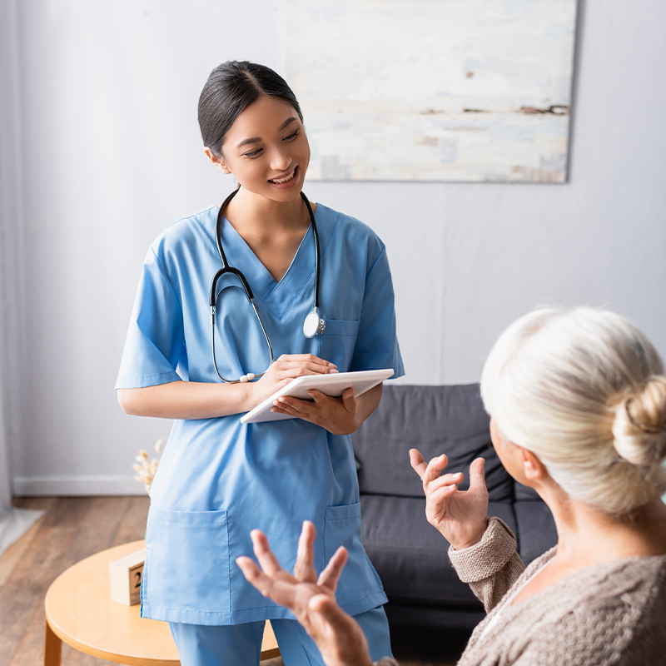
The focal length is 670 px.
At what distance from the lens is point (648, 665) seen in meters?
0.71

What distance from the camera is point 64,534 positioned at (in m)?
2.89

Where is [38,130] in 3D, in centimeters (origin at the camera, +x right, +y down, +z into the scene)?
(-138, -95, 312)

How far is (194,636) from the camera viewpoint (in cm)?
111

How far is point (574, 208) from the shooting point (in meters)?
3.12

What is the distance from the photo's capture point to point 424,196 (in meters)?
3.12

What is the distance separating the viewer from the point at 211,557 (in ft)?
3.62

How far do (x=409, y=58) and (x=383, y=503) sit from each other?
1950mm

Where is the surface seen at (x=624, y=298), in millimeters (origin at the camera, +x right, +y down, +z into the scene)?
(1392, -165, 3180)

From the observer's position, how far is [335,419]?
43.8 inches

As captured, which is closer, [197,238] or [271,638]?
[197,238]

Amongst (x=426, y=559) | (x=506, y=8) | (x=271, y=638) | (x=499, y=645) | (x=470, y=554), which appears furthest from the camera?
(x=506, y=8)

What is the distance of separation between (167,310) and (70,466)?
97.8 inches

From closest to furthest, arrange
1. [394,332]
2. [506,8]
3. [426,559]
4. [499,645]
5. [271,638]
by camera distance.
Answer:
[499,645] < [394,332] < [271,638] < [426,559] < [506,8]

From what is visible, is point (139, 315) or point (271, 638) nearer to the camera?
point (139, 315)

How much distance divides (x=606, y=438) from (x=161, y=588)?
77 cm

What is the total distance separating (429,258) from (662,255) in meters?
1.09

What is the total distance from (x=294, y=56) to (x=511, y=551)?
258 centimetres

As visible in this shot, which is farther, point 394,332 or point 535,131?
point 535,131

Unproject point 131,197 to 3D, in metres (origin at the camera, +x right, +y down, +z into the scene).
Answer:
(-0.96, -0.64, 3.17)

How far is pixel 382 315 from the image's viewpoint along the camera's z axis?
131 cm

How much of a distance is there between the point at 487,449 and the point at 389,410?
41 centimetres

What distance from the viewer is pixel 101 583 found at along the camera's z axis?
1.89 metres
